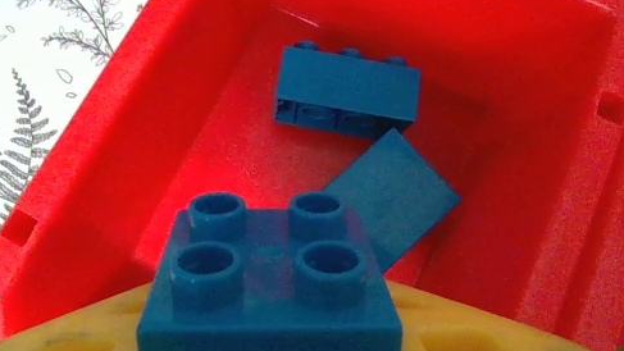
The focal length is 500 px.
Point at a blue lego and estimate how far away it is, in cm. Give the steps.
Pixel: (347, 94)
Edge pixels: (278, 79), (417, 102)
Span in pixels = √((417 − 278)² + (102 − 79)²) = 141 px
Physical span ≈ 4.7 cm
Distance from the camera = focal length × physical span / span in pixels = 500 × 4.7 / 141 = 16.7 cm
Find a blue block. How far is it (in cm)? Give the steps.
Pixel: (270, 324)
Edge pixels: (145, 307), (394, 307)
Span in pixels = 394 − 145 = 249 px
Physical span ≈ 3.3 cm
Distance from the camera = focal length × physical span / span in pixels = 500 × 3.3 / 249 = 6.6 cm
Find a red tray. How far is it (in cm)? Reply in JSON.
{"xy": [537, 53], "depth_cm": 15.2}
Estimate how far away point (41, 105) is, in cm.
20.5
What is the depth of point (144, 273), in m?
0.18
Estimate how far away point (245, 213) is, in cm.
8.6
